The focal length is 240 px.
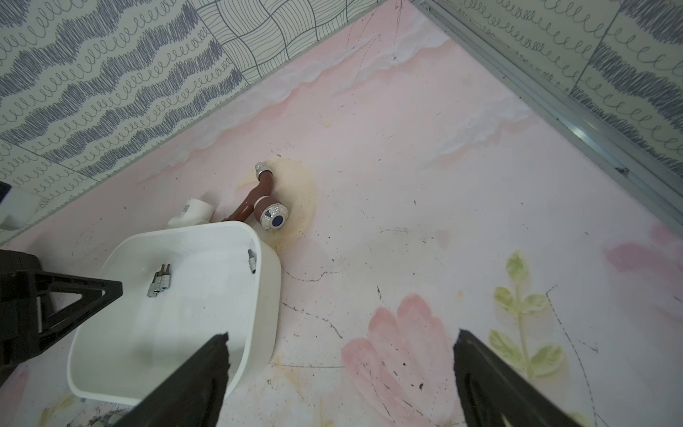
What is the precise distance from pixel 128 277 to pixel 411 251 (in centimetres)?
38.0

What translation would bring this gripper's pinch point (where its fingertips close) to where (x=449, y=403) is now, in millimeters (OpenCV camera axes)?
(94, 104, 108)

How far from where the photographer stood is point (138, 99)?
0.45m

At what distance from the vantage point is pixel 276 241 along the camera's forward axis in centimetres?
32.0

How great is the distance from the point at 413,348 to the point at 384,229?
115 mm

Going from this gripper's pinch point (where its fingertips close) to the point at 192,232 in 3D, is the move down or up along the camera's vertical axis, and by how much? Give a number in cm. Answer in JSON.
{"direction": "up", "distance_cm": 2.3}

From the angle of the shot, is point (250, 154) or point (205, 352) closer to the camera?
point (205, 352)

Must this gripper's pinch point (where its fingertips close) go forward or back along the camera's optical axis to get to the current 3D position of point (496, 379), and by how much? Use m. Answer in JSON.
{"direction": "back", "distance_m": 0.025}

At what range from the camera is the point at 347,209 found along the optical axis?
0.30 m

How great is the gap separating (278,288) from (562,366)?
0.27 m

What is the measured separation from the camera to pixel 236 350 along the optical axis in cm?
27.7

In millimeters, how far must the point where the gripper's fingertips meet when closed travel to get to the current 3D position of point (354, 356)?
170

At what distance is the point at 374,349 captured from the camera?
236 millimetres

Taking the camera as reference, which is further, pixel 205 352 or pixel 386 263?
pixel 386 263

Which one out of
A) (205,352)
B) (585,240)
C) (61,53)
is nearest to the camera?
(205,352)

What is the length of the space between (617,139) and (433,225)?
0.774ft

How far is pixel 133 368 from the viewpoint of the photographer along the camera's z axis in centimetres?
30.2

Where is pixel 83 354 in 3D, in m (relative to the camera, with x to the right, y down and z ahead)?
(-0.295, 0.158, 0.276)

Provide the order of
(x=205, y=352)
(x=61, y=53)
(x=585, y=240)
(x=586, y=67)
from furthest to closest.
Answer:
1. (x=61, y=53)
2. (x=586, y=67)
3. (x=585, y=240)
4. (x=205, y=352)

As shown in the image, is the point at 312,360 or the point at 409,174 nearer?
the point at 312,360

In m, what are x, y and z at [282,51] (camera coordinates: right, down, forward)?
(-0.112, -0.292, 0.479)

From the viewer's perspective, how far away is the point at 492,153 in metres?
0.27

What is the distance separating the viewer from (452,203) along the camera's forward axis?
26.7 cm

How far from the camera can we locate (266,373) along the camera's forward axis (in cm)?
26.0

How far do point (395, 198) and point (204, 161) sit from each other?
350 millimetres

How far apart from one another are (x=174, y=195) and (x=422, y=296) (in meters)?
0.43

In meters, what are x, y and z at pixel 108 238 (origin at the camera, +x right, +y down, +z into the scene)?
(-0.419, 0.052, 0.435)
